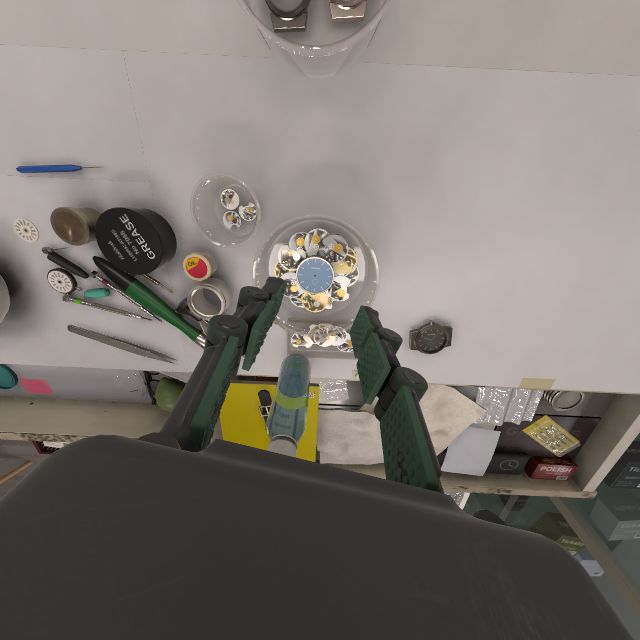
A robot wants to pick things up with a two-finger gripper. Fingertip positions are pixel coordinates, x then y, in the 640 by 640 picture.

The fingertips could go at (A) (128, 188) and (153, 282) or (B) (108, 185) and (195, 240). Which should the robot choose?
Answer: A

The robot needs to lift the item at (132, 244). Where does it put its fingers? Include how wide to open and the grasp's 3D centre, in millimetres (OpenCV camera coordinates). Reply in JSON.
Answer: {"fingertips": [[123, 194], [163, 278]], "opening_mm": 81, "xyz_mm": [-170, -78, 256]}

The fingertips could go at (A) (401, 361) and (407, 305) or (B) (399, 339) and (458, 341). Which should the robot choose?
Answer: B

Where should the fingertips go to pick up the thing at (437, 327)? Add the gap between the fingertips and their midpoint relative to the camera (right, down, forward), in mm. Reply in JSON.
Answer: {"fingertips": [[418, 365], [443, 302]], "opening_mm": 83, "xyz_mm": [125, 18, 300]}

